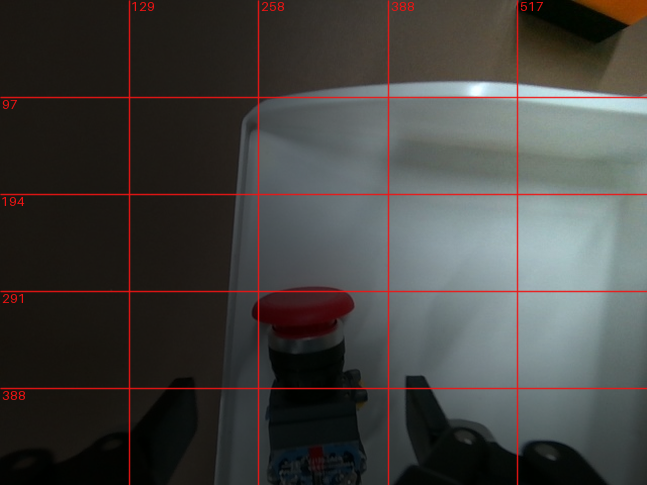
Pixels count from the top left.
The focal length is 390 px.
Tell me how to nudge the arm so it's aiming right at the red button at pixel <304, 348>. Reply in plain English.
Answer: Approximately 0.003 metres to the right and 0.026 metres up.
